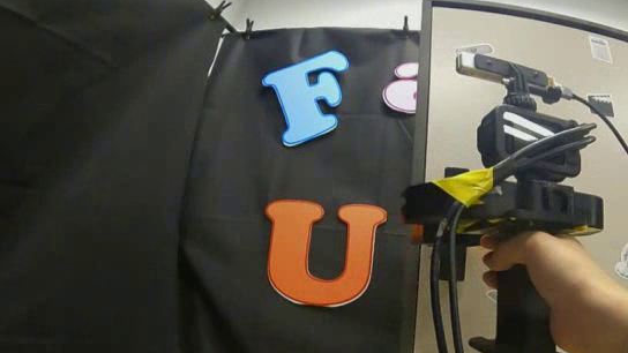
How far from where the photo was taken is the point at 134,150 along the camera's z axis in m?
0.92

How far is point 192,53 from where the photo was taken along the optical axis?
44.07 inches

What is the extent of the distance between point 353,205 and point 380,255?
164mm

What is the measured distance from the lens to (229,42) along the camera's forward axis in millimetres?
1275

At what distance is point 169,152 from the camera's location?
39.84 inches

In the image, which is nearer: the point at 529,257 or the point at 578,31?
the point at 529,257

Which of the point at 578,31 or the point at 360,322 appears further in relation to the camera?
the point at 360,322

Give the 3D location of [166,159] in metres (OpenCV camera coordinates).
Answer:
(-0.421, -0.069, 1.000)

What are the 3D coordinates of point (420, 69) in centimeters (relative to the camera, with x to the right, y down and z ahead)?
(14.0, -17.6, 48.8)

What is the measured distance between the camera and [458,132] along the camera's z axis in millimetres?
443

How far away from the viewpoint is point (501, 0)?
1.20 metres

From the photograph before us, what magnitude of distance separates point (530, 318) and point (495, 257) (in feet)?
0.22

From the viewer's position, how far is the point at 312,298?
86.5cm

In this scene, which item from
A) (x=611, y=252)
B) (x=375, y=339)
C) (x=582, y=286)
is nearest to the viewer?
(x=582, y=286)

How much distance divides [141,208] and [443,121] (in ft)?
2.59

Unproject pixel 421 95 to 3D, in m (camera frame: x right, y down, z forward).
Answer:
(0.138, -0.128, 0.472)

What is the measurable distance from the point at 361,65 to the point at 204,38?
550 millimetres

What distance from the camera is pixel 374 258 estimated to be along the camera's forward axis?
0.87m

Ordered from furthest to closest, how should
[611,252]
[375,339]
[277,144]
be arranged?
[277,144] > [375,339] > [611,252]

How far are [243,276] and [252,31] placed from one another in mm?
1010

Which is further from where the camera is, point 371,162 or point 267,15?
point 267,15

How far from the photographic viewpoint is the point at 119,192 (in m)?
0.87

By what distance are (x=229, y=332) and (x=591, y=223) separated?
0.90 m
